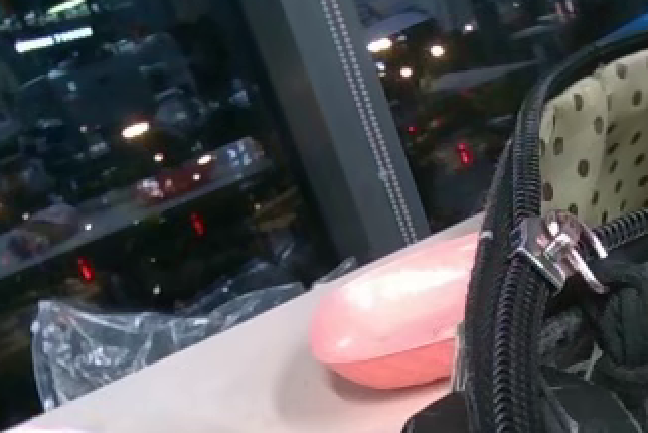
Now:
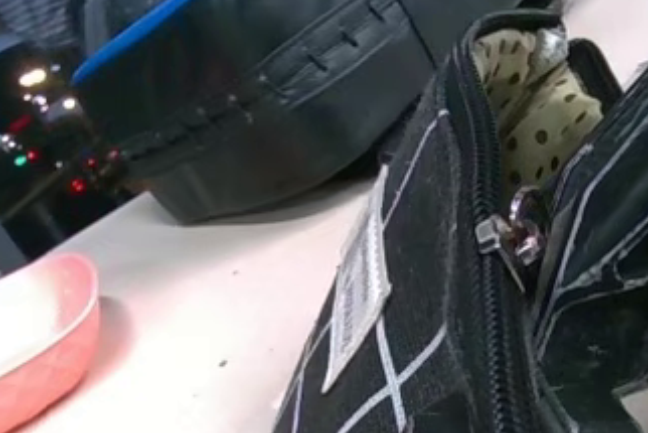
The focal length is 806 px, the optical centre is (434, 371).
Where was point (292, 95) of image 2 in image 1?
out of view
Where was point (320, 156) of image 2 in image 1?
out of view
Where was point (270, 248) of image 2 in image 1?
out of view
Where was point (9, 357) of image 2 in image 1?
hidden
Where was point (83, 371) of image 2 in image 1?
hidden
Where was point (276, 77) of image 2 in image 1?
out of view
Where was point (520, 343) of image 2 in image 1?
on the gripper
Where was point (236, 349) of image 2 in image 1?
out of view
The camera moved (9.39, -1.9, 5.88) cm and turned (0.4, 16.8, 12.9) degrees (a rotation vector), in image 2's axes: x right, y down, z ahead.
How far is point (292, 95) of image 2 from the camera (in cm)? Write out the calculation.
Match in image 1: out of view, so can't triangulate
Depth ≈ 39.3 cm
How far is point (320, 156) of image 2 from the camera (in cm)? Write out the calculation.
Match in image 1: out of view, so can't triangulate
Depth ≈ 41.1 cm
